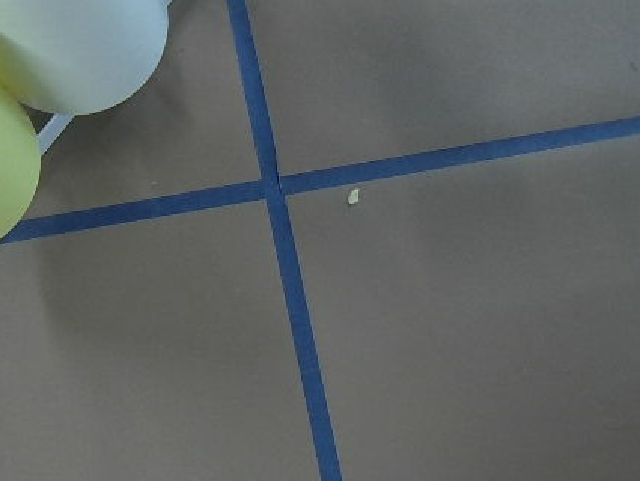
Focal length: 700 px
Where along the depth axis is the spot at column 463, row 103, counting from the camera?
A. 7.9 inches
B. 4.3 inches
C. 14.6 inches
C.
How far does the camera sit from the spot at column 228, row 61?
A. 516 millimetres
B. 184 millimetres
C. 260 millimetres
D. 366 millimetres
D.
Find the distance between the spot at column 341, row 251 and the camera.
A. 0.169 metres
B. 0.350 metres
B.
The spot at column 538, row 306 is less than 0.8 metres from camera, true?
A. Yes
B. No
A.
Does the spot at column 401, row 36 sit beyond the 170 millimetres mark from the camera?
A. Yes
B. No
A.
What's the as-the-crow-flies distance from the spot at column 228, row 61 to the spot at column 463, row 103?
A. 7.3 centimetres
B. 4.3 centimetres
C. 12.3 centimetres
C.
